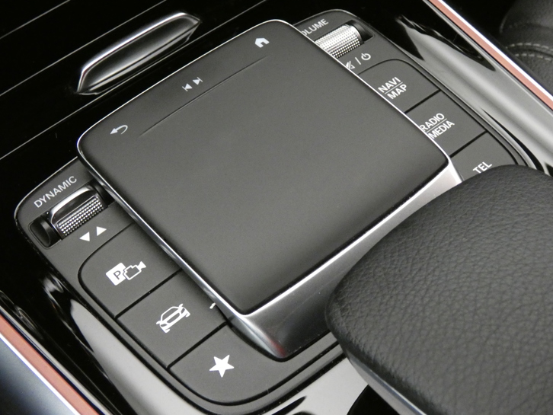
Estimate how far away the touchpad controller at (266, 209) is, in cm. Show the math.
Edges: (110, 113), (326, 329)
True span ≈ 10.2 cm
Span in pixels = √((326 - 110)² + (329 - 113)²) = 305 px
Focal length ≈ 880 px
Depth = focal length · true span / span in pixels = 880 · 10.2 / 305 = 29.4 cm
